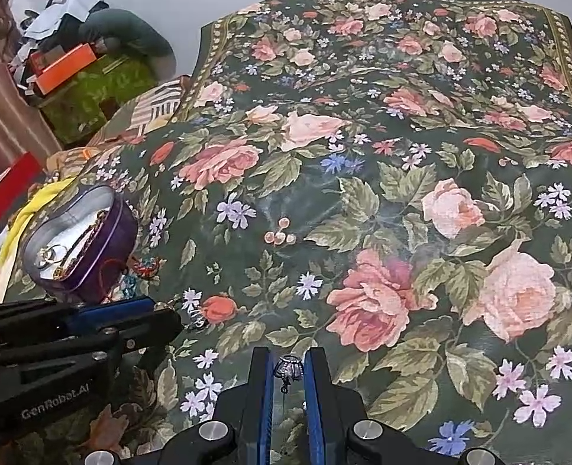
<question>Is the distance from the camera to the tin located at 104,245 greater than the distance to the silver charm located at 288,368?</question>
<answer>yes</answer>
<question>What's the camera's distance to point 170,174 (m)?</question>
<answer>~0.281 m</answer>
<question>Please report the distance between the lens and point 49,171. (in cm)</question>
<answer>~91.5 cm</answer>
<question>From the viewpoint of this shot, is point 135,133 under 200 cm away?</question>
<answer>yes</answer>
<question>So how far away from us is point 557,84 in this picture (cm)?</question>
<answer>~45.7 cm</answer>
